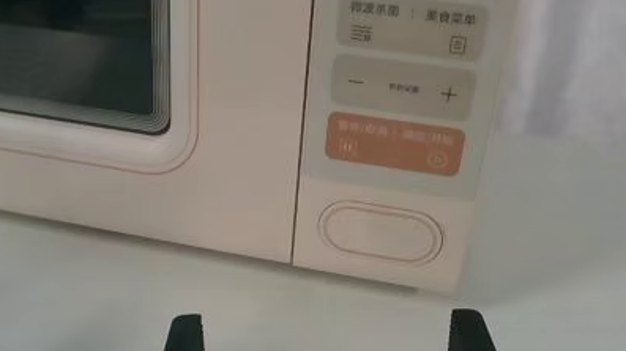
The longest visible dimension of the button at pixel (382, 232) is 5.8 cm.
